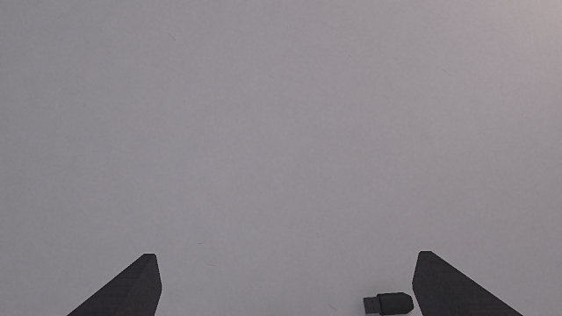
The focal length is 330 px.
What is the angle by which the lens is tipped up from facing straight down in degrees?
28 deg
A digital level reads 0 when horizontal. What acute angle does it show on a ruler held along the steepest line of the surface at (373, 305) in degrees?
0 deg
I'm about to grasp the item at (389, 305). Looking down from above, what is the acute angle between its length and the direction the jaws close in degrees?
3 deg
